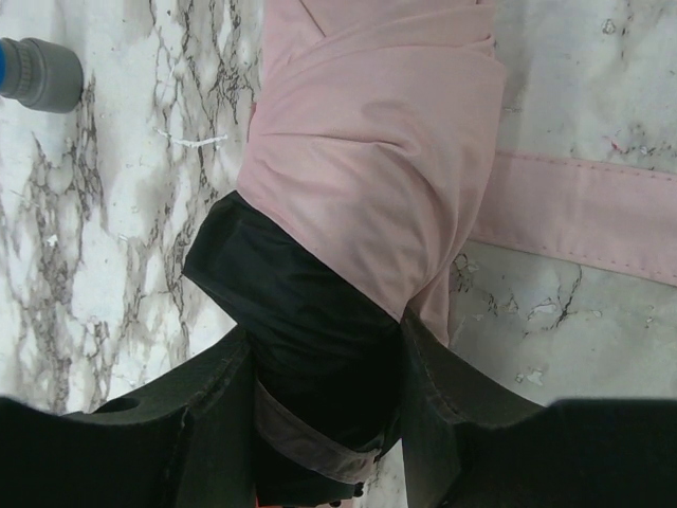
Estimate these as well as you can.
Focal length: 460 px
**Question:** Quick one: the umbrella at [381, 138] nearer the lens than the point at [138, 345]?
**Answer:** yes

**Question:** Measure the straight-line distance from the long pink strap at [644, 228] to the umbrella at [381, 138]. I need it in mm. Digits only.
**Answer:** 81

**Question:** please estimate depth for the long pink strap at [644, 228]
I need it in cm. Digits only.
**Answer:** 12.6

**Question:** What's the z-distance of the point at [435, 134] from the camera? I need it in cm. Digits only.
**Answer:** 10.9

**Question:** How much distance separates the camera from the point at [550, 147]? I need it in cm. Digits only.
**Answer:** 13.5

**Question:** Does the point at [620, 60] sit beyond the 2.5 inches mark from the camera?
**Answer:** yes

